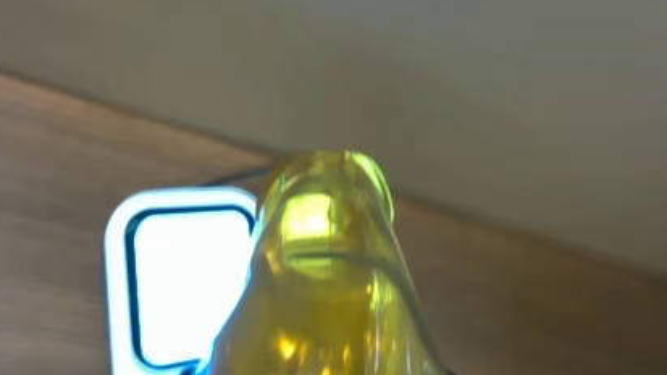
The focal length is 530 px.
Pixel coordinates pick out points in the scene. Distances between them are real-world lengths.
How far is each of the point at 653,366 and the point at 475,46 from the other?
1.329 ft

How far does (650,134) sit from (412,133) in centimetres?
17.0

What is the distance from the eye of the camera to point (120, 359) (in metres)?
0.256

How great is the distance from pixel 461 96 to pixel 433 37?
0.192ft

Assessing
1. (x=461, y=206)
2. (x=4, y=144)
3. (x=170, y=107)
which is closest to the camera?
(x=4, y=144)

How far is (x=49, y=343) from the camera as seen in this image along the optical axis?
0.299 metres

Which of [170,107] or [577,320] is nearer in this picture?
[170,107]

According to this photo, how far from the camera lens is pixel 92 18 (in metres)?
0.315

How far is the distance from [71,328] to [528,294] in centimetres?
38.3

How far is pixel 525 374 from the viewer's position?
447 mm

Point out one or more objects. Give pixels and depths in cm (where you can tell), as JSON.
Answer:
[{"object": "yellow bottle", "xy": [325, 348]}, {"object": "white scanner", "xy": [171, 299], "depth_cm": 27.0}]

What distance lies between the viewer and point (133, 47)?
0.335 meters

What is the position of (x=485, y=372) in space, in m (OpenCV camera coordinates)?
(0.125, 0.152, 0.429)

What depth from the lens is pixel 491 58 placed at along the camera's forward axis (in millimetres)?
328

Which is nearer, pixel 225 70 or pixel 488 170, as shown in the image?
pixel 225 70

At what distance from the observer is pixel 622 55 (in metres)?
0.320

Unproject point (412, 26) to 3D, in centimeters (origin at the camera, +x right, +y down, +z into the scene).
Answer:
(4.6, -9.4, 30.9)

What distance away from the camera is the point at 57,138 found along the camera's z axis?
352mm
